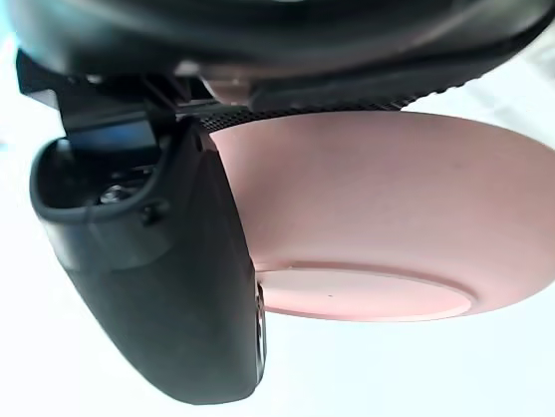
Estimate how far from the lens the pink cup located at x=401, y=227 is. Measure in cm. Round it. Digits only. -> 8
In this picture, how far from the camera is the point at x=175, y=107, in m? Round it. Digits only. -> 0.06
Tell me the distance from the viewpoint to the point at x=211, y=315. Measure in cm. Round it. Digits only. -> 7
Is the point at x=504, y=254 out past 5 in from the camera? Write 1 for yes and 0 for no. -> 0
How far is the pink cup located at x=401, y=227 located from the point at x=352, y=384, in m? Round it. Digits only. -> 0.40
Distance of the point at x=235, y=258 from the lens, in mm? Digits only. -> 71
